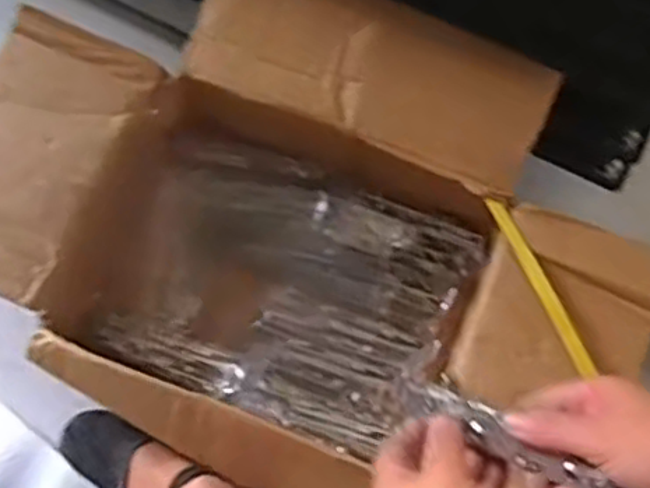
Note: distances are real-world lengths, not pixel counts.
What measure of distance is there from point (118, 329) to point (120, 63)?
0.859ft

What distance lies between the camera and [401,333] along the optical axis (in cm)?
85.5

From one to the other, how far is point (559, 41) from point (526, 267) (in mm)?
198

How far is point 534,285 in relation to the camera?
75.3 centimetres

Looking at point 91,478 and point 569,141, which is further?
point 569,141

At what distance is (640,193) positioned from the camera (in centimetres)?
99.0

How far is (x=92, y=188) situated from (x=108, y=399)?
194mm

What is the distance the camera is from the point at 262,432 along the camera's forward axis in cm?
71.3

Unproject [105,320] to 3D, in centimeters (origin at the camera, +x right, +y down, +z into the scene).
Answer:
(-22.0, 7.7, 84.0)

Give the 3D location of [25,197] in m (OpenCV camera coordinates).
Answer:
(-0.269, -0.042, 0.746)

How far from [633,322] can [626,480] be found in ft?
1.06

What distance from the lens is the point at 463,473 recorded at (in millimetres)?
447

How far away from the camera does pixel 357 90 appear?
809mm

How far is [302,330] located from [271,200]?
5.49 inches

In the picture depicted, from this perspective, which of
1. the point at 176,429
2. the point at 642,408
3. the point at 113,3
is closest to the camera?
the point at 642,408

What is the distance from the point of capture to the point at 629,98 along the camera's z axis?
2.357 feet

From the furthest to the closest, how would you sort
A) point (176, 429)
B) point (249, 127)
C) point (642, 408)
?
point (249, 127) > point (176, 429) > point (642, 408)

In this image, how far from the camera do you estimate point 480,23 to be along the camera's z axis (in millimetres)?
714

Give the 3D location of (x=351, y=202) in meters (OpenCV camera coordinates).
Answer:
(0.028, -0.045, 0.896)

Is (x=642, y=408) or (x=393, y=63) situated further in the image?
(x=393, y=63)

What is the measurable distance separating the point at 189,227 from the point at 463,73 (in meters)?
0.31

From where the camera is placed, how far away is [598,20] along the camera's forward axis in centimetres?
64.4

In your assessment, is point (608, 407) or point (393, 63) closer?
point (608, 407)
